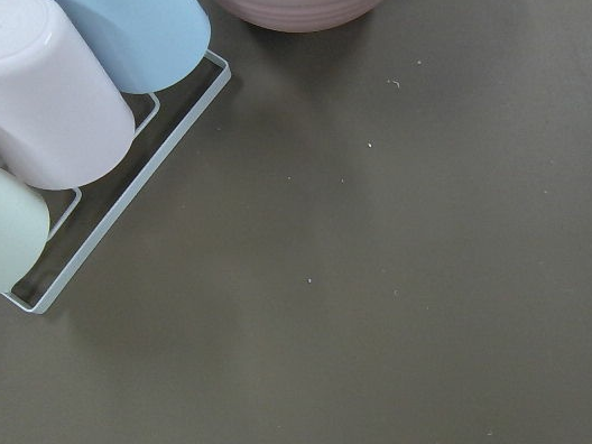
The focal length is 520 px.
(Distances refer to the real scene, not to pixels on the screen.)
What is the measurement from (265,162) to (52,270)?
170 mm

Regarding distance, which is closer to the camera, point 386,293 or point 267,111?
point 386,293

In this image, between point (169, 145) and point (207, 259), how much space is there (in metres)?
0.091

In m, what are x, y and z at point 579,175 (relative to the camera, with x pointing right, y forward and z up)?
(0.206, 0.373, 0.034)

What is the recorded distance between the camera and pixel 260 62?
16.26 inches

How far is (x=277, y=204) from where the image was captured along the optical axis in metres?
0.380

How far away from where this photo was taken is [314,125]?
39.6cm

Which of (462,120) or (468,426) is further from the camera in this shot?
(462,120)

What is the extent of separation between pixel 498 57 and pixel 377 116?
107 millimetres

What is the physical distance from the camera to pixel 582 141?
0.380 m

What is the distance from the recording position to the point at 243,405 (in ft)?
1.126

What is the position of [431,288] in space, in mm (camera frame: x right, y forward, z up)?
(93, 357, -46)

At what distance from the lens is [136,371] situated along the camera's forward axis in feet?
1.159

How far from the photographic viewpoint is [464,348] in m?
0.345

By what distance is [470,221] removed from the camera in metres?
0.369

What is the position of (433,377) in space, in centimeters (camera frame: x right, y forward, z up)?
(9.1, 34.1, -10.3)

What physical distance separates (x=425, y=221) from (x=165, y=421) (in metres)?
0.223

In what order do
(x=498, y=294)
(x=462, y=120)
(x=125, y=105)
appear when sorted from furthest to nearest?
(x=462, y=120), (x=498, y=294), (x=125, y=105)

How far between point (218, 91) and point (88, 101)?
0.484 ft

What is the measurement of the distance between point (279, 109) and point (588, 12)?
257 mm

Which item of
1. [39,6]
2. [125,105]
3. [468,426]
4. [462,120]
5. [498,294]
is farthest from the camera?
[462,120]

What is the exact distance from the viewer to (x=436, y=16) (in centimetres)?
41.6

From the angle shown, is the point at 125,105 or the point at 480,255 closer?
the point at 125,105
